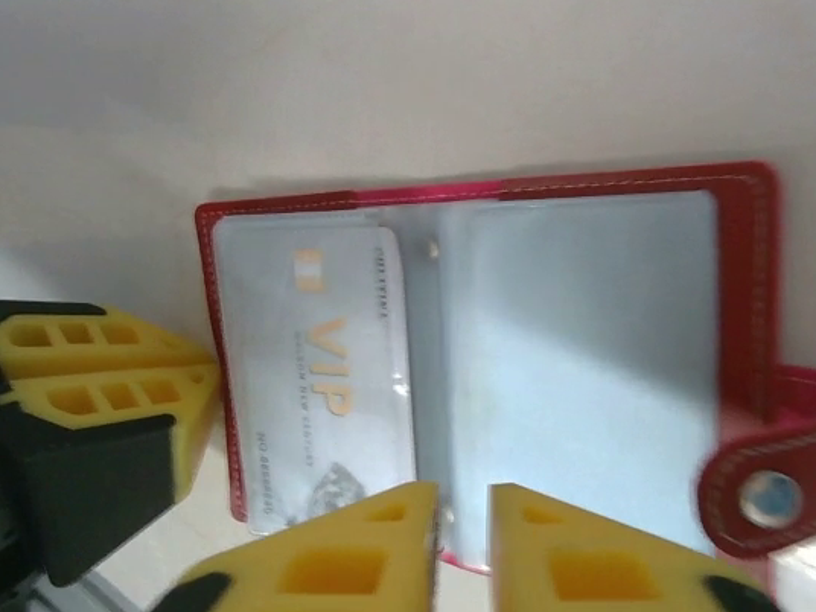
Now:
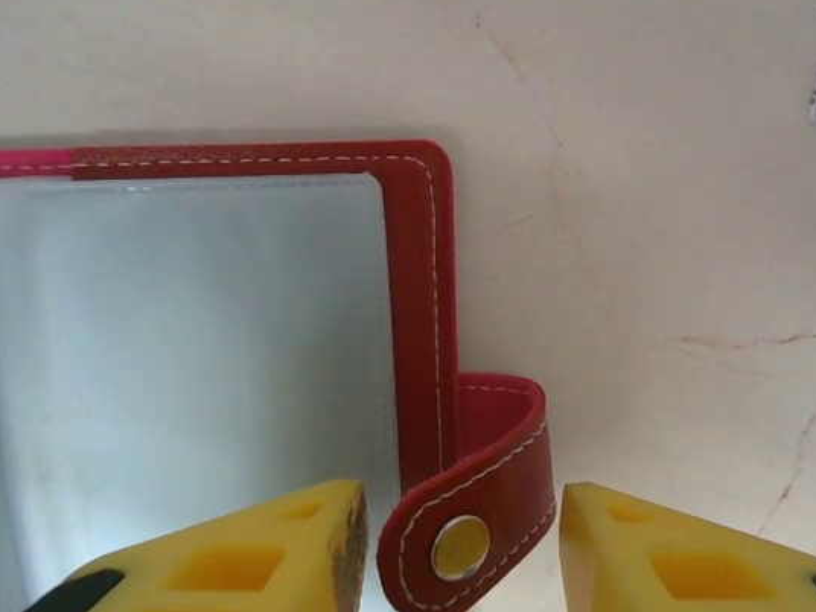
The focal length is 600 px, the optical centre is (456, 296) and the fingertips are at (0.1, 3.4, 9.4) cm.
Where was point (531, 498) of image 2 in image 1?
out of view
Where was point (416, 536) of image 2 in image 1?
[730, 477]
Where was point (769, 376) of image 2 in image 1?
out of view
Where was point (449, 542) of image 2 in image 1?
[760, 492]
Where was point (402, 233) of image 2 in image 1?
[731, 241]
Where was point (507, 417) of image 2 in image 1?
out of view
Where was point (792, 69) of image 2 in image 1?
out of view
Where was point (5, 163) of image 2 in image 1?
[462, 191]
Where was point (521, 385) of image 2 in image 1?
out of view
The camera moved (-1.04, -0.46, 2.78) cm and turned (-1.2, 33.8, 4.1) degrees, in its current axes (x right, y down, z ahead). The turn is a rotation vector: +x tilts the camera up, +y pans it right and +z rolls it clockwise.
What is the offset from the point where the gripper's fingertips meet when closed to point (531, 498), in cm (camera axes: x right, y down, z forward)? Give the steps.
In image 1: out of view, so can't triangulate
Estimated depth ≈ 8.9 cm
Right of the camera = (x - centre x) · depth / focal length = (531 - 456) · 8.9 / 600 = 1.1 cm
Down from the camera = (y - centre y) · depth / focal length = (498 - 296) · 8.9 / 600 = 3.0 cm
From the fingertips = (right, down, depth) - fingertips = (1.1, 3.0, 8.9) - (0.1, 3.4, 9.4) = (1.0, -0.4, -0.5) cm
Between the fingers? yes
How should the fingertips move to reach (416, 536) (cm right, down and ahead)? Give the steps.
In image 1: (730, 477)
Lens distortion: small
Corrected for the turn = (730, 477) rotated by (1.2, -33.8, -4.1) degrees = (369, 443)
Parallax in y = 443 - 536 = -93 px
Pixels from centre = 443 - 296 = 147 px
Depth = (focal length · move down - pixels from centre · move ahead) / parallax = (600 · (-0.46) - 147 · 2.78) / (-93) = (-276 - 408.66) / (-93) = -684.66 / (-93) = 7.4 cm
Right of the camera = (x - centre x) · depth / focal length = (416 - 456) · 7.4 / 600 = -0.5 cm
Down from the camera = (y - centre y) · depth / focal length = (536 - 296) · 7.4 / 600 = 3.0 cm
From the fingertips = (right, down, depth) - fingertips = (-0.5, 3.0, 7.4) - (0.1, 3.4, 9.4) = (-0.6, -0.4, -2.0) cm
Between the fingers? maybe
